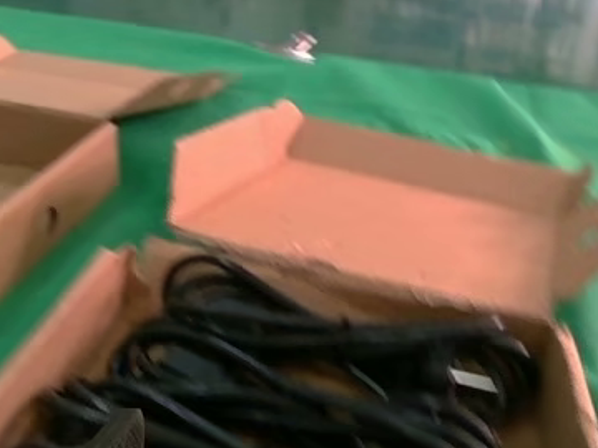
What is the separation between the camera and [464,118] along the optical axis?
60.5 centimetres

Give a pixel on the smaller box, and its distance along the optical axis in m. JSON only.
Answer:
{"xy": [2, 228], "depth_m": 0.383}

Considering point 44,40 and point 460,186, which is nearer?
point 460,186

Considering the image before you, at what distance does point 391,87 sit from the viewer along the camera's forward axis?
66.1 centimetres

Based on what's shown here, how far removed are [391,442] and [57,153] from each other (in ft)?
1.120

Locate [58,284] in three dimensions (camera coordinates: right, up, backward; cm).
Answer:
(-14.4, -3.6, -41.1)

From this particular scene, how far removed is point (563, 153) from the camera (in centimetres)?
55.1

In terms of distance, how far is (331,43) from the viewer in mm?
2846

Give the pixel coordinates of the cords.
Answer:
(318, 392)

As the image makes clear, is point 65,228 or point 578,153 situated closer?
point 65,228

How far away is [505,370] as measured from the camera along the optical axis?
31.9 centimetres

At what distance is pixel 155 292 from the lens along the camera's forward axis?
1.261 ft

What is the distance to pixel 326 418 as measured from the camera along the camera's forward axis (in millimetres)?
294

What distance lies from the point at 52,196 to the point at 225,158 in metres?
0.114

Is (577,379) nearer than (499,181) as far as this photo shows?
Yes

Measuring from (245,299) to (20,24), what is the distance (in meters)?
0.615

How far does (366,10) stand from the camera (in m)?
3.184

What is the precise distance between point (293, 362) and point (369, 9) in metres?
3.115

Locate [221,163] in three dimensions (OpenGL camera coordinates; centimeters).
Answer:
(-5.3, 4.3, -45.6)
